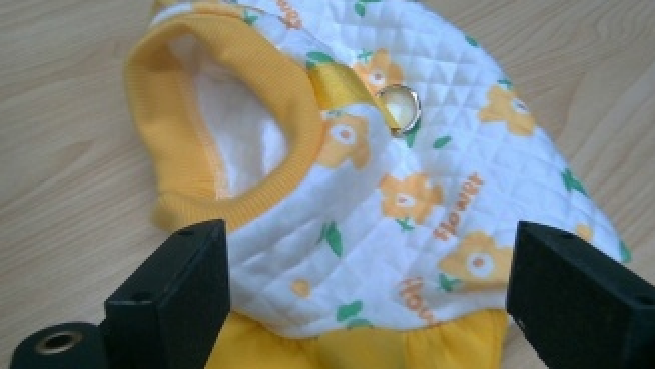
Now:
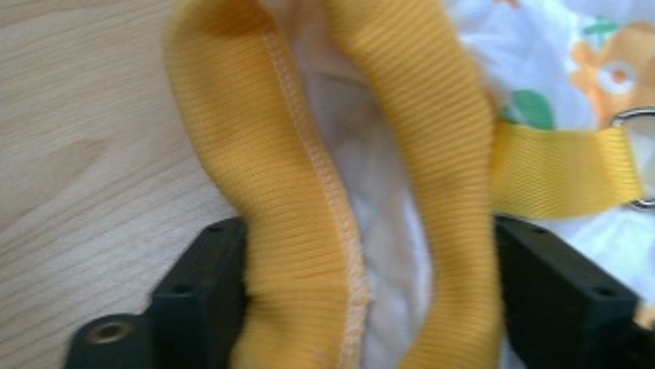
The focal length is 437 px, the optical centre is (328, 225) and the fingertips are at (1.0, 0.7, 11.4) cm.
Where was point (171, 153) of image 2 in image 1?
[129, 144]
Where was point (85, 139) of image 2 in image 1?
[78, 142]
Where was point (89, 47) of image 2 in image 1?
[79, 96]
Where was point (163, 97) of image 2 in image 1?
[124, 116]
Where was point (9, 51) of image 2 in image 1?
[30, 102]
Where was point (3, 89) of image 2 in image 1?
[28, 122]
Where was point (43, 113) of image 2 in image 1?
[53, 131]
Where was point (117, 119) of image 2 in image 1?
[97, 130]
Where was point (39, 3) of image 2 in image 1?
[48, 77]
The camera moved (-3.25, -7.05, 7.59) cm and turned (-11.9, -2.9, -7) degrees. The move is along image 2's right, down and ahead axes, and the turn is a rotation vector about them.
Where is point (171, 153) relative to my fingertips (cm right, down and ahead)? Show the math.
Same point in image 1: (129, 144)
Lens distortion: small
Corrected for the turn = (129, 144) rotated by (11.9, 2.9, 7) degrees = (160, 24)
Disparity in y = 24 - 153 = -129 px
Pixels from centre = 24 - 225 = -201 px
Depth = (focal length · move down - pixels from centre · move ahead) / disparity = (437 · (-7.05) - (-201) · 7.59) / (-129) = (-3080.85 - (-1525.59)) / (-129) = -1555.26 / (-129) = 12.1 cm
Right of the camera = (x - centre x) · depth / focal length = (171 - 328) · 12.1 / 437 = -4.3 cm
Down from the camera = (y - centre y) · depth / focal length = (153 - 225) · 12.1 / 437 = -2.0 cm
Offset = (right, down, depth) - fingertips = (-4.3, -2.0, 12.1) - (1.0, 0.7, 11.4) = (-5.3, -2.7, 0.7) cm
If I closed now, would that point be between the fingertips? no
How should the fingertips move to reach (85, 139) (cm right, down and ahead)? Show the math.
Same point in image 1: (78, 142)
Lens distortion: small
Corrected for the turn = (78, 142) rotated by (11.9, 2.9, 7) degrees = (108, 16)
Disparity in y = 16 - 139 = -123 px
Pixels from centre = 16 - 225 = -209 px
Depth = (focal length · move down - pixels from centre · move ahead) / disparity = (437 · (-7.05) - (-209) · 7.59) / (-123) = (-3080.85 - (-1586.31)) / (-123) = -1494.54 / (-123) = 12.2 cm
Right of the camera = (x - centre x) · depth / focal length = (85 - 328) · 12.2 / 437 = -6.8 cm
Down from the camera = (y - centre y) · depth / focal length = (139 - 225) · 12.2 / 437 = -2.4 cm
Offset = (right, down, depth) - fingertips = (-6.8, -2.4, 12.2) - (1.0, 0.7, 11.4) = (-7.8, -3.1, 0.8) cm
If I closed now, would that point be between the fingertips? no
